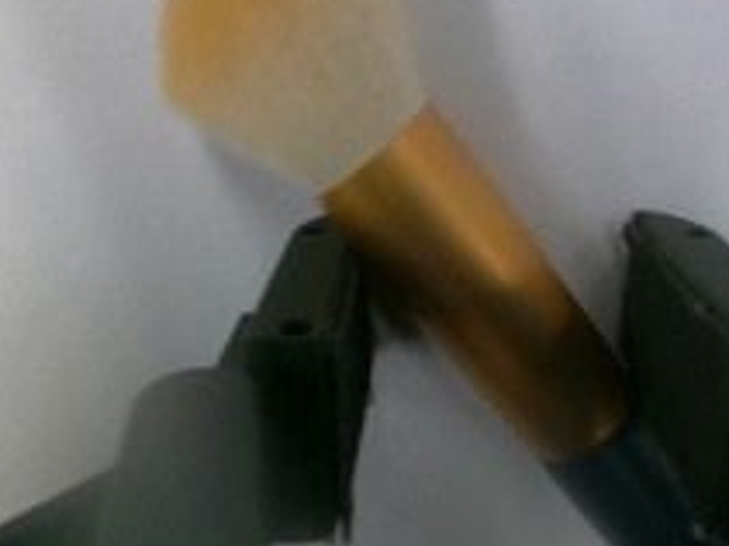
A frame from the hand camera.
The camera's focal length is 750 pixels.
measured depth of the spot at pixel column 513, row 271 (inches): 3.1
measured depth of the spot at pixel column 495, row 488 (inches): 4.6
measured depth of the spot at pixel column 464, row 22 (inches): 3.8
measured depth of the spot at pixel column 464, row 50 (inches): 3.9
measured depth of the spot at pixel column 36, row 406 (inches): 4.8
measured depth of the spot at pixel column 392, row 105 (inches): 3.6
